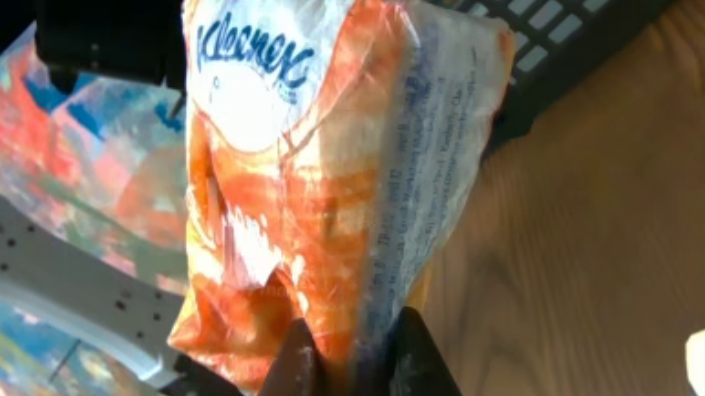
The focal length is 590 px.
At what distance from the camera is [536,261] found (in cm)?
44.7

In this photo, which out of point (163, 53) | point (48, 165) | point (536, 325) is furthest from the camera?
point (48, 165)

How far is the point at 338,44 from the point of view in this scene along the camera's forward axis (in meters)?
0.075

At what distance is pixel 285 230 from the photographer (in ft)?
0.279

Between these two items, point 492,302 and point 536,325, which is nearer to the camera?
point 536,325

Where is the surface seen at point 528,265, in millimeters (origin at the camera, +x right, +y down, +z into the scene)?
(131, 50, 452)

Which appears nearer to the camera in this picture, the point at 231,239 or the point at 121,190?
the point at 231,239

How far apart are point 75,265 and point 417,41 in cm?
44.8

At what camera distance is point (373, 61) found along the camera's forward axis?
74 millimetres

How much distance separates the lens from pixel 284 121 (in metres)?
0.081

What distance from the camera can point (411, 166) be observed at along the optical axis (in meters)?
0.081

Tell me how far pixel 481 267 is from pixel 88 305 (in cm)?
31.2

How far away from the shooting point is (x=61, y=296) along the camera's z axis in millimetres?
443

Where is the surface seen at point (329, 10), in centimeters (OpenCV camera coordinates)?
(-0.3, -2.5, 7.6)

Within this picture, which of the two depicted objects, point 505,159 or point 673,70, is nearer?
point 673,70

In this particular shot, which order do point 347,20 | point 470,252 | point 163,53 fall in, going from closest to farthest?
point 347,20 < point 163,53 < point 470,252

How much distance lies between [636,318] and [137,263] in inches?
42.99

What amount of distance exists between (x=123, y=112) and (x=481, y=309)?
802 millimetres

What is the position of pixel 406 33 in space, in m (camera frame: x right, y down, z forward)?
(0.007, -0.021, 0.073)

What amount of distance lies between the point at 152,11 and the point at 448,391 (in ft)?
0.699

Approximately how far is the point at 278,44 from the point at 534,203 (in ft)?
1.424

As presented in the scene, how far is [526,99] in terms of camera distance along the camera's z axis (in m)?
0.526

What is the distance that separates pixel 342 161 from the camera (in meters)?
0.078
